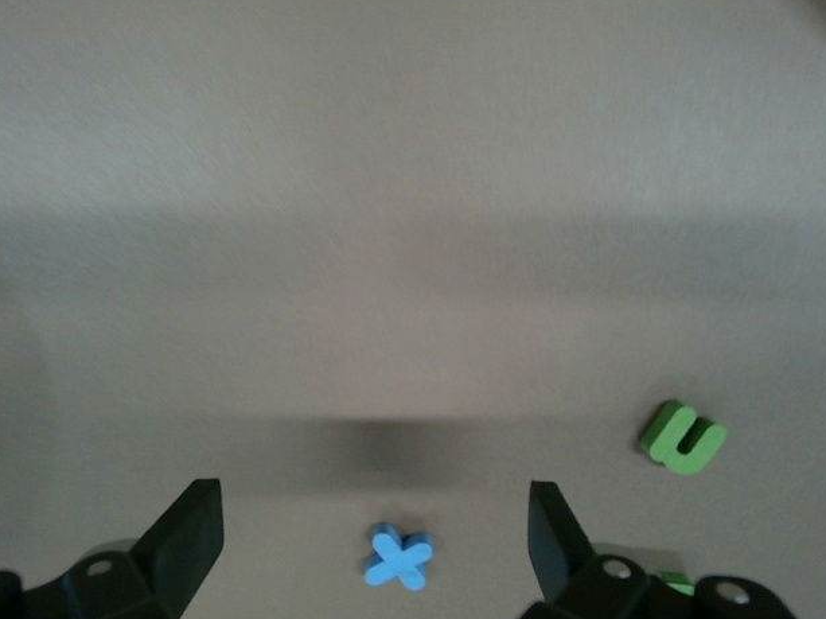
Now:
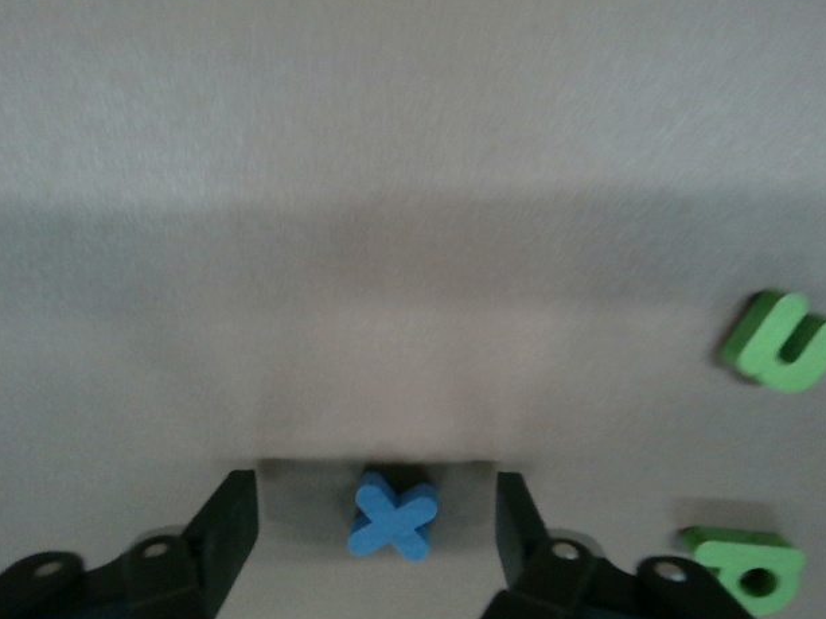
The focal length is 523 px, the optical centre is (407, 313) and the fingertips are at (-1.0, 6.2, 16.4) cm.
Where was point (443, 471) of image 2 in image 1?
[439, 524]
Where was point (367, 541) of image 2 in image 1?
[380, 574]
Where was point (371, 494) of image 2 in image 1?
[384, 540]
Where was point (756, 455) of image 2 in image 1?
[666, 516]
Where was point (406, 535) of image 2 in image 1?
[409, 570]
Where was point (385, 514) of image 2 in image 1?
[394, 555]
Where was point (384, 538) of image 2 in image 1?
[392, 572]
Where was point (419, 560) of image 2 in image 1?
[417, 588]
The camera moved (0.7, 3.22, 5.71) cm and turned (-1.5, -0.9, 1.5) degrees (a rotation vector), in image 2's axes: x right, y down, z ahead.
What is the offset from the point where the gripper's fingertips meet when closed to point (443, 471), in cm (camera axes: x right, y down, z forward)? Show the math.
Same point in image 1: (439, 524)
Lens distortion: small
With the camera's turn undone = (439, 524) rotated by (1.5, 0.9, -1.5) degrees = (452, 507)
Disparity in y = 507 - 471 = 36 px
Pixels from centre = 507 - 313 = 194 px
Depth = (focal length · move down - pixels from centre · move ahead) / disparity = (523 · 3.22 - 194 · 5.71) / 36 = (1684.06 - 1107.74) / 36 = 576.32 / 36 = 16.0 cm
Right of the camera = (x - centre x) · depth / focal length = (443 - 407) · 16.0 / 523 = 1.1 cm
Down from the camera = (y - centre y) · depth / focal length = (471 - 313) · 16.0 / 523 = 4.8 cm
Offset = (right, down, depth) - fingertips = (1.1, 4.8, 16.0) - (-1.0, 6.2, 16.4) = (2.1, -1.4, -0.4) cm
Would closing now pinch that exact spot? maybe
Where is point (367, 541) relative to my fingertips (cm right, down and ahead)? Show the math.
Same point in image 1: (380, 574)
Lens distortion: small
With the camera's turn undone = (380, 574) rotated by (1.5, 0.9, -1.5) degrees = (395, 557)
Disparity in x = 395 - 367 = 28 px
Pixels from centre = 395 - 407 = -12 px
Depth = (focal length · move right - pixels from centre · move ahead) / disparity = (523 · 0.7 - (-12) · 5.71) / 28 = (366.1 - (-68.52)) / 28 = 434.62 / 28 = 15.5 cm
Right of the camera = (x - centre x) · depth / focal length = (367 - 407) · 15.5 / 523 = -1.2 cm
Down from the camera = (y - centre y) · depth / focal length = (541 - 313) · 15.5 / 523 = 6.8 cm
Offset = (right, down, depth) - fingertips = (-1.2, 6.8, 15.5) - (-1.0, 6.2, 16.4) = (-0.2, 0.6, -0.9) cm
Would closing now pinch that exact spot? yes
